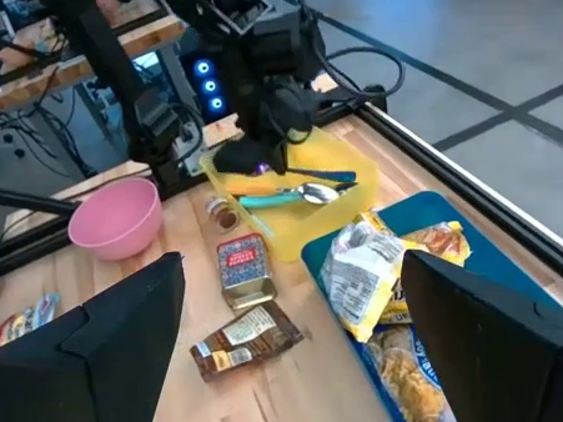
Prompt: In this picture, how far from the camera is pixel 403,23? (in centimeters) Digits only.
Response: 293.3

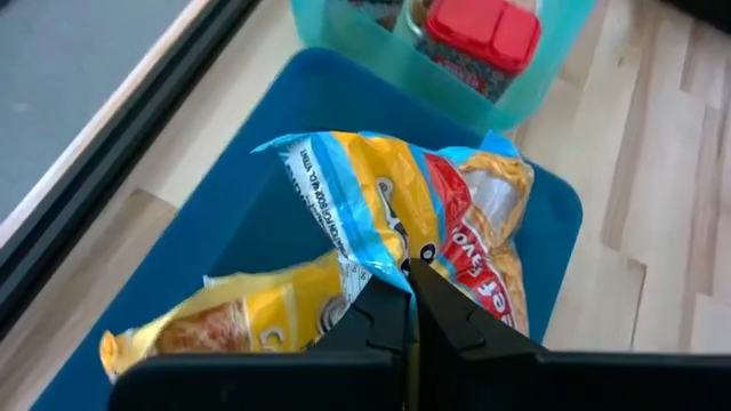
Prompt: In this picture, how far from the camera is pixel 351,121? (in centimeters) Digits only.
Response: 23.7

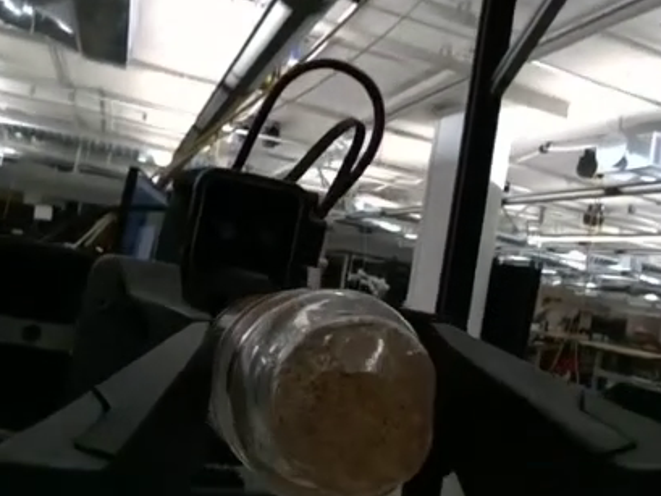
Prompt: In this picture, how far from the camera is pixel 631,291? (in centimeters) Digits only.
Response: 499.0

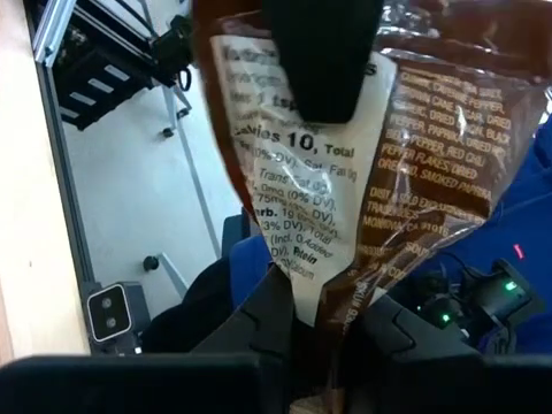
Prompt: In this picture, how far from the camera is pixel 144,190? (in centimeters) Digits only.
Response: 181.1

